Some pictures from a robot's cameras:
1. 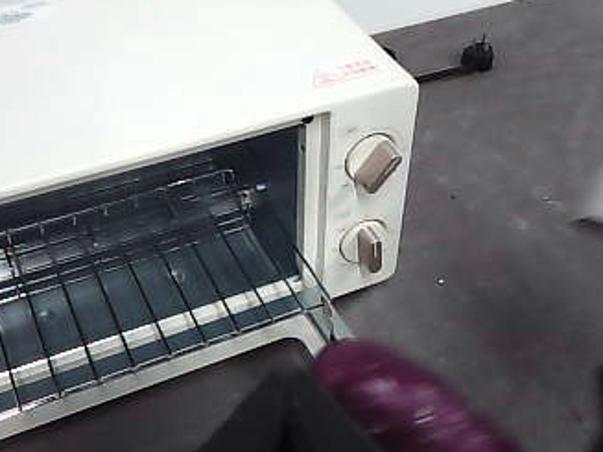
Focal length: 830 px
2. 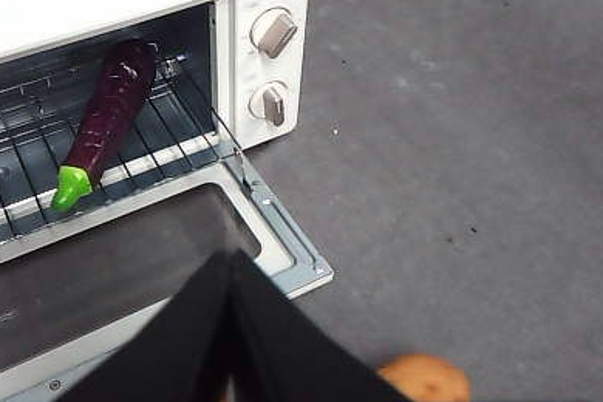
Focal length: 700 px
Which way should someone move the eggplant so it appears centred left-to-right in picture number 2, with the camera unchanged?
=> Right.
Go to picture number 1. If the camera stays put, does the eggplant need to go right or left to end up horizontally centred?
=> Left.
